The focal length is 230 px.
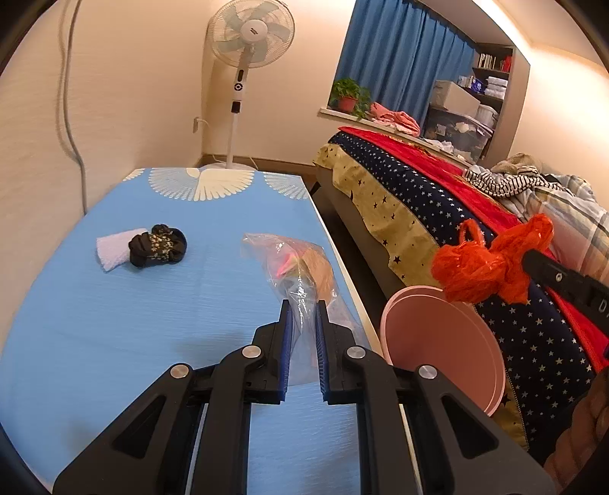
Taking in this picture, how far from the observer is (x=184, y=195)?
428 mm

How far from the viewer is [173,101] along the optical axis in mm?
638

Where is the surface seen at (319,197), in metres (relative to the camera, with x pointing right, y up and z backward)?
(0.080, 0.292, -1.310)

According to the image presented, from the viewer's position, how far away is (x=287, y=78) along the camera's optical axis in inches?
47.07

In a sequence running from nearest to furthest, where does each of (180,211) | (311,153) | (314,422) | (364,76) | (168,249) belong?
(314,422), (168,249), (180,211), (311,153), (364,76)

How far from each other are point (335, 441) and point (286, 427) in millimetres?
46

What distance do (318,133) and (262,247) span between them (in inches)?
61.51

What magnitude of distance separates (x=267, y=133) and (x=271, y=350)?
1565 millimetres

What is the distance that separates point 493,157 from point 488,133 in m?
0.27

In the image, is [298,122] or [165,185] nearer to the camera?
[165,185]

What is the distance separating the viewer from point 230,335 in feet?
0.73

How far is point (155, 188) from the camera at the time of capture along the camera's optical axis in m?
0.43

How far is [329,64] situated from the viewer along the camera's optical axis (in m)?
1.17

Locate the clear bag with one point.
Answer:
(293,262)

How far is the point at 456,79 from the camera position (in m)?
1.77

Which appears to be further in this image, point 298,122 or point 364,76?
point 364,76

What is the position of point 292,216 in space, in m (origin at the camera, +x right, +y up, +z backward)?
(-0.023, 0.061, -0.436)

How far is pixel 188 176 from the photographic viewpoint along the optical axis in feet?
1.60
